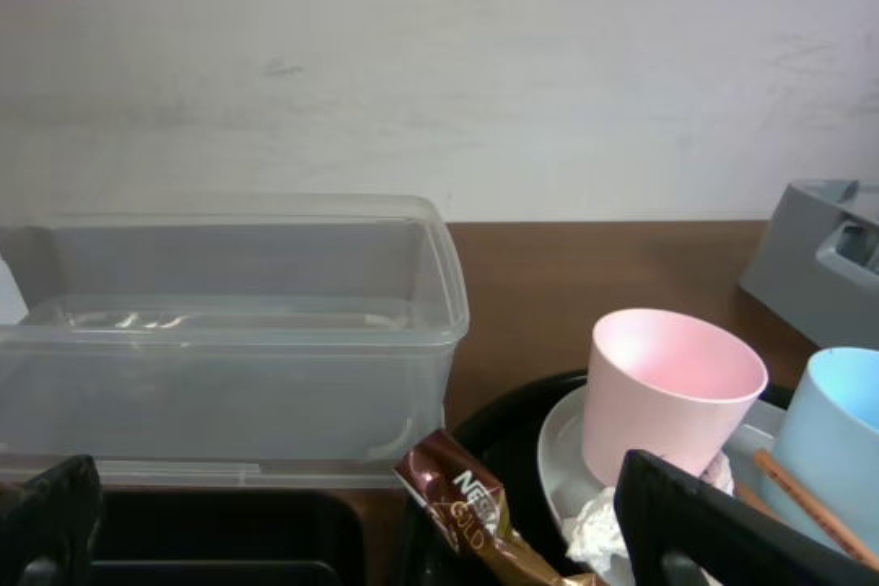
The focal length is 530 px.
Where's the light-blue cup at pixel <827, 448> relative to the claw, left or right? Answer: right
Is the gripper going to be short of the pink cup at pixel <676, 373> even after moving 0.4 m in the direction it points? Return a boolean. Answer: False
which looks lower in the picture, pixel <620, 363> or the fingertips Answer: The fingertips
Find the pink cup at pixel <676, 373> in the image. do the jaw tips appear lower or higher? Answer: Lower
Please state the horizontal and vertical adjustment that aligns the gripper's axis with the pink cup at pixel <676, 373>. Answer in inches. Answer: 6.9 right, then 3.8 down
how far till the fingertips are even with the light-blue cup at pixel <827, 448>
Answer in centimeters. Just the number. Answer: 11.3
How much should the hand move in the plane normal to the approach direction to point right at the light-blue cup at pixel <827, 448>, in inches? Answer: 8.3 right, then 3.8 down
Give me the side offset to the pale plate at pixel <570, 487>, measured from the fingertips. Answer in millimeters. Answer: 116 right
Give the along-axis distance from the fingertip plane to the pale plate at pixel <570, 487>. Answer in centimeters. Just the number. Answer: 14.6
